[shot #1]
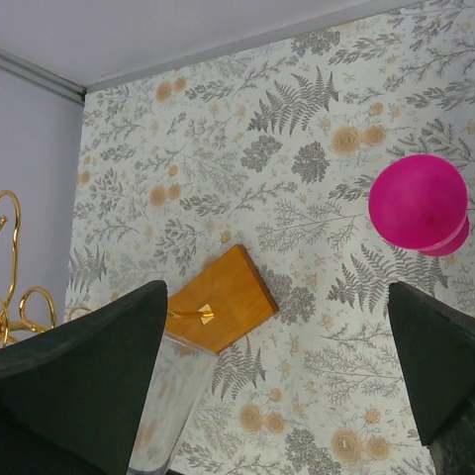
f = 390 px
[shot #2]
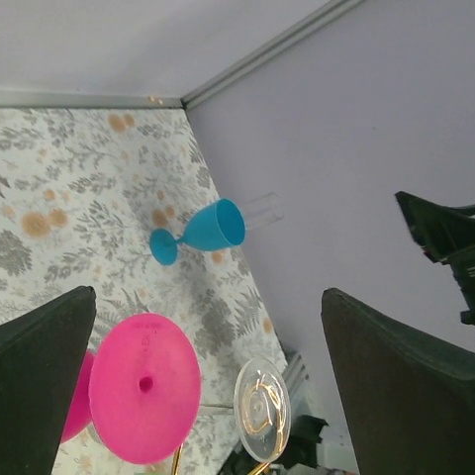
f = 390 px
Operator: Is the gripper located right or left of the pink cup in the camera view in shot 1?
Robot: left
